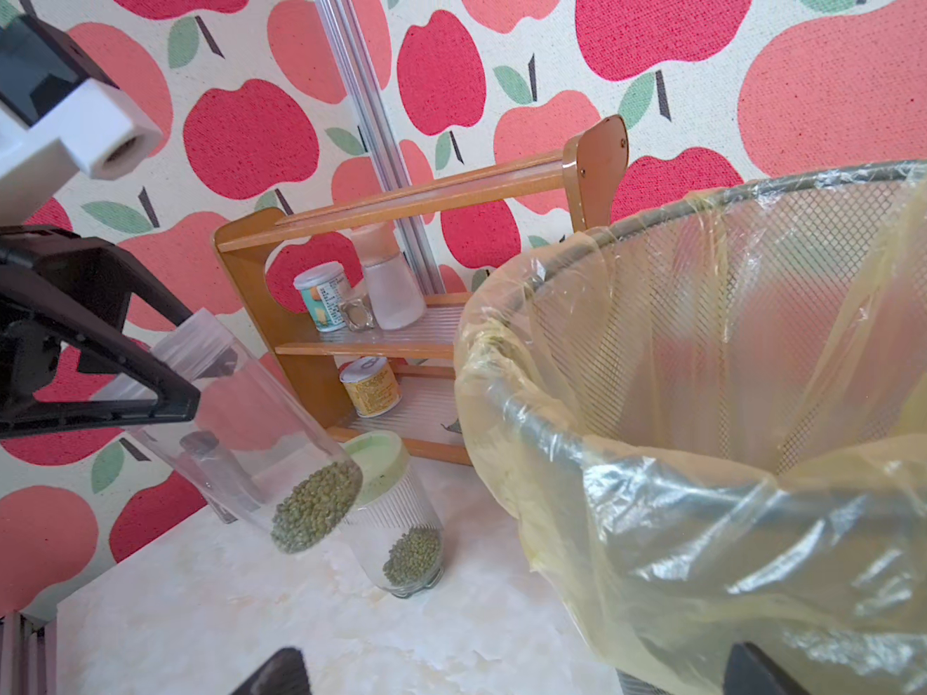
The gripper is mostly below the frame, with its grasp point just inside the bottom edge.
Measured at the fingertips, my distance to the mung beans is 7 in.
